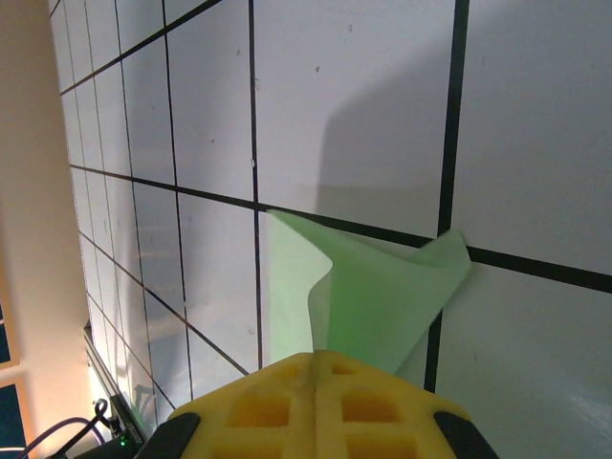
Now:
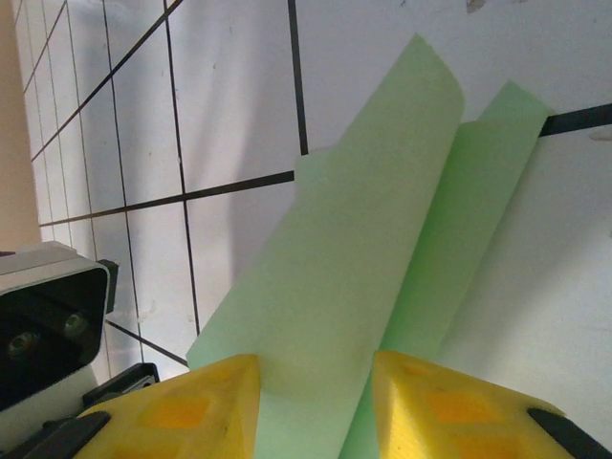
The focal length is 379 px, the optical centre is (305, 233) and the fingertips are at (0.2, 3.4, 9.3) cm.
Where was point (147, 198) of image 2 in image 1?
[205, 188]
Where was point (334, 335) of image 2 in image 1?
out of view
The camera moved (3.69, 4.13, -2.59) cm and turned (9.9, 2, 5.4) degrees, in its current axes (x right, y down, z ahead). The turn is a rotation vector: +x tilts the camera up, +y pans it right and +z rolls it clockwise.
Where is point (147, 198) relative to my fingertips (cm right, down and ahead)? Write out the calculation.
Same point in image 1: (205, 188)
Lens distortion: small
Without the rotation = (205, 188) rotated by (-9.9, -2, -5.4) degrees = (190, 264)
Disparity in y = 264 - 198 = 66 px
Pixels from centre = 264 - 233 = 31 px
Depth = (focal length * move down - pixels from centre * move ahead) / disparity = (379 * 4.13 - 31 * (-2.59)) / 66 = (1565.27 - (-80.29)) / 66 = 1645.56 / 66 = 24.9 cm
Right of the camera = (x - centre x) * depth / focal length = (147 - 305) * 24.9 / 379 = -10.4 cm
Down from the camera = (y - centre y) * depth / focal length = (198 - 233) * 24.9 / 379 = -2.3 cm
From the fingertips = (right, down, depth) - fingertips = (-10.4, -2.3, 24.9) - (0.2, 3.4, 9.3) = (-10.6, -5.7, 15.6) cm
Between the fingers? no
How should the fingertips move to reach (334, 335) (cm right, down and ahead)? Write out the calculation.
Same point in image 1: out of view, so can't triangulate
Estimated depth: about 8.9 cm
Right of the camera = (x - centre x) * depth / focal length = (334 - 305) * 8.9 / 379 = 0.7 cm
Down from the camera = (y - centre y) * depth / focal length = (335 - 233) * 8.9 / 379 = 2.4 cm
From the fingertips = (right, down, depth) - fingertips = (0.7, 2.4, 8.9) - (0.2, 3.4, 9.3) = (0.5, -1.0, -0.4) cm
Between the fingers? maybe
